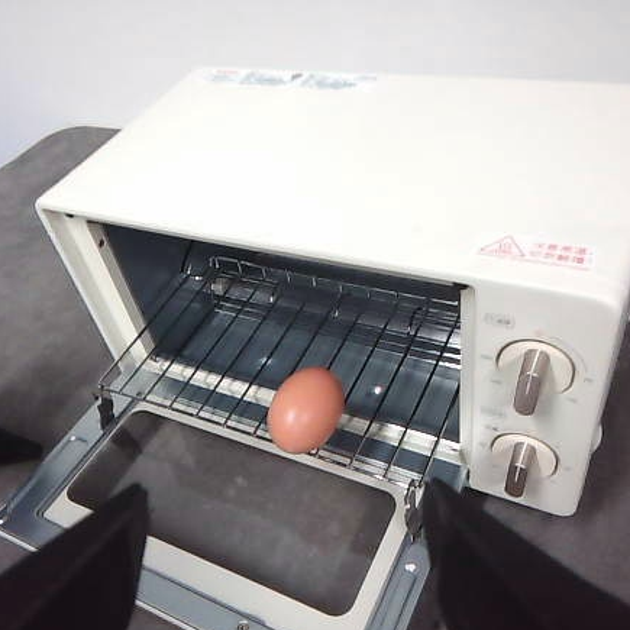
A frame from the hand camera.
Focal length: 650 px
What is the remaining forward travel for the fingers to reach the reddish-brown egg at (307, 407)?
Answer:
Estimated 26.0 cm.
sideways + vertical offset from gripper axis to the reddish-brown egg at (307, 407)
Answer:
You'd move 1.5 cm right and 11.1 cm down.
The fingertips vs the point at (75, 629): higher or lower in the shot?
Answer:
The fingertips are higher in the shot.
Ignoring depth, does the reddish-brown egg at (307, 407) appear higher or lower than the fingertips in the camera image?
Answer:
The reddish-brown egg at (307, 407) is higher in the camera image.
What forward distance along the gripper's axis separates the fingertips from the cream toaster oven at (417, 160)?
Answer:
Estimated 29.8 cm.
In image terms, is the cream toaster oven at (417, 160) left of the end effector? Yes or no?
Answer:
no
